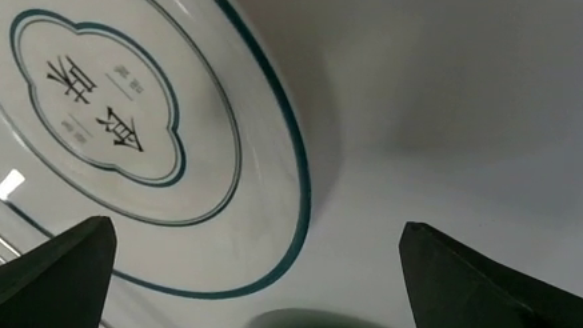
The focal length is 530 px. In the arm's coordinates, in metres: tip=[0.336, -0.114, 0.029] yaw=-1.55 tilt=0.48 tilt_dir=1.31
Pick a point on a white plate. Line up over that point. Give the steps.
White plate: at (68, 48)
Where the gripper would land: (314, 141)
Offset right in the image ~ -0.102 m
Offset up in the image ~ 0.011 m
Image right, in the arm's axes = (cos(yaw), sin(yaw)) = (cos(-1.55), sin(-1.55)) = (0.021, -1.000)
Image up, in the arm's axes = (-sin(yaw), cos(yaw)) = (1.000, 0.021)
Move = offset right * image right + offset up * image up = -0.102 * (0.021, -1.000) + 0.011 * (1.000, 0.021) = (0.009, 0.102) m
New position = tip + move = (0.336, -0.114) + (0.009, 0.102) = (0.345, -0.012) m
Distance to move = sqrt(0.009**2 + 0.102**2) = 0.102 m
Lined up before moving (within 0.02 m)? 0.102 >= 0.02, so no
